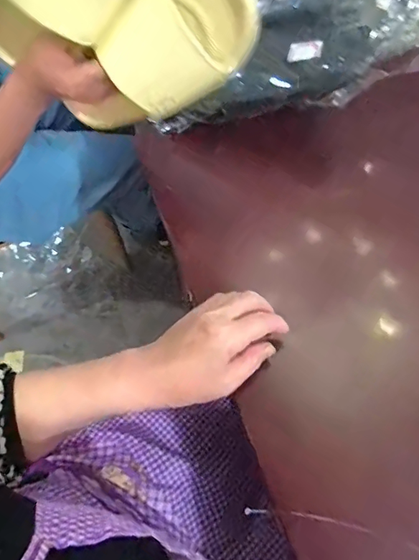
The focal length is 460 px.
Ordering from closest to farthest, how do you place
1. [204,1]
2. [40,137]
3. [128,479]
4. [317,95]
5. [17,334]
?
[204,1], [317,95], [128,479], [40,137], [17,334]

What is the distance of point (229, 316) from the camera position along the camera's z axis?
1.261 feet

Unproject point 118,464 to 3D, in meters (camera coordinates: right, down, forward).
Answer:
(-0.106, 0.212, 0.552)

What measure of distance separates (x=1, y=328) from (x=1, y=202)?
529 mm

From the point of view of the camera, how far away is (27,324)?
4.323 ft

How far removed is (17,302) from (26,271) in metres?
0.09

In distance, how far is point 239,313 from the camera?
1.273 ft

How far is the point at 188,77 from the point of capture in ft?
1.30

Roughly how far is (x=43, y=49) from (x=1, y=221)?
59.6cm

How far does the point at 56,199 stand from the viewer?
2.991ft

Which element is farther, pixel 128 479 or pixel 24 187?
pixel 24 187

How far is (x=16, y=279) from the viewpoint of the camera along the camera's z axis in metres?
1.30

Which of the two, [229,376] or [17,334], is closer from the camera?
[229,376]

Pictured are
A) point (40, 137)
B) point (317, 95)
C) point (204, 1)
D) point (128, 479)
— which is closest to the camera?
point (204, 1)

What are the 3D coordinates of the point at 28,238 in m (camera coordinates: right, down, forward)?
(-0.374, -0.086, 0.929)

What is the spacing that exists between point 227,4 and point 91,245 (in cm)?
107.5

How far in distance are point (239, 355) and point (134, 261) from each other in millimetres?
1000

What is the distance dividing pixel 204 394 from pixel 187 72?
27.9 cm

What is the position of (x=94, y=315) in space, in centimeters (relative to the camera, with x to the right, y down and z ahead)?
(-33.8, 10.2, 134.4)

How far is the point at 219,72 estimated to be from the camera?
394 millimetres

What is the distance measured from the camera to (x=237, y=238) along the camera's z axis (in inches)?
32.74

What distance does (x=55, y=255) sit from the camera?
1.33 m

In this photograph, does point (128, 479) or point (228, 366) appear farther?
point (128, 479)
